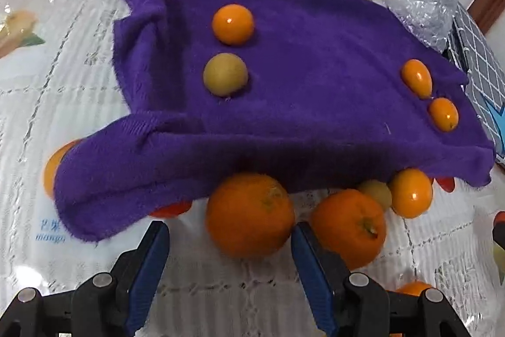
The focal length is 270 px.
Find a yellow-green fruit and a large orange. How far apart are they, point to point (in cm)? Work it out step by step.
Yellow-green fruit: pixel (226, 74), depth ~ 15.1 cm
Large orange: pixel (249, 214), depth ~ 10.8 cm
Difference across the image ~ 7.2 cm
Depth difference = 15.1 - 10.8 = 4.3 cm
Straight-line distance = sqrt(difference across the image**2 + depth difference**2) = sqrt(7.2**2 + 4.3**2) = 8.4 cm
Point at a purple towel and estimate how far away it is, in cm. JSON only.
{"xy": [301, 99], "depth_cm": 18.2}
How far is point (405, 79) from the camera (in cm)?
22.5
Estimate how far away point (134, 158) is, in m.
0.102
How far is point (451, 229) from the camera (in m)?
0.167
